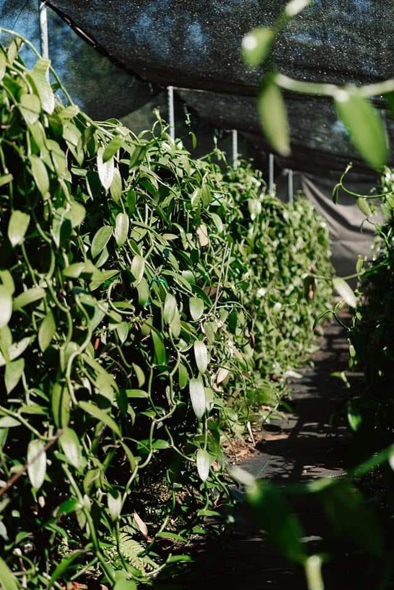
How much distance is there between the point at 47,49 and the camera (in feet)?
8.01

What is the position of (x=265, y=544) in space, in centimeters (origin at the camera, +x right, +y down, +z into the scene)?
(18, 66, 187)

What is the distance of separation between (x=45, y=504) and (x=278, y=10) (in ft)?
5.87

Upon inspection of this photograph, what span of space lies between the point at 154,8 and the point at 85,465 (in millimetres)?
1828

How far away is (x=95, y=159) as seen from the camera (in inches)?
55.7

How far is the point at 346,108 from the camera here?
59cm

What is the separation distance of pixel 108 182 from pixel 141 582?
0.79 m

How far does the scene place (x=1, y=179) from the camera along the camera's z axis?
3.49 ft

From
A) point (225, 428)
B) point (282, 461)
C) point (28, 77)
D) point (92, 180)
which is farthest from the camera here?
point (282, 461)

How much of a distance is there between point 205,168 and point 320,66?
1169 millimetres

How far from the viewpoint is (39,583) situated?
3.87ft

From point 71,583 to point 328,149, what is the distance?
4.43 metres

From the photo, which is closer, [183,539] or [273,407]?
[183,539]

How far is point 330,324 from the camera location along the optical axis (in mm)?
7125

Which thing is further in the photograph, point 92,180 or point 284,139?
point 92,180

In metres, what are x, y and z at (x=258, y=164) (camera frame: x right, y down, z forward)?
(0.61, -1.30, 6.95)

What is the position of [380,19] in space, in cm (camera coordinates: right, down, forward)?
(63, -95, 241)

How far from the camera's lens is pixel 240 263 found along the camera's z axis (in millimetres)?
2387

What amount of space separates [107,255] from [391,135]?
3.97 m

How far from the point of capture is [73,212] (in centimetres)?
113

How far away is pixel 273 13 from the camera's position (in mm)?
2365

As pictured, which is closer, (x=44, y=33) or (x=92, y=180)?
(x=92, y=180)

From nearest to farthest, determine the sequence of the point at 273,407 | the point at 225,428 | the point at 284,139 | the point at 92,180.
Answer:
the point at 284,139 → the point at 92,180 → the point at 225,428 → the point at 273,407
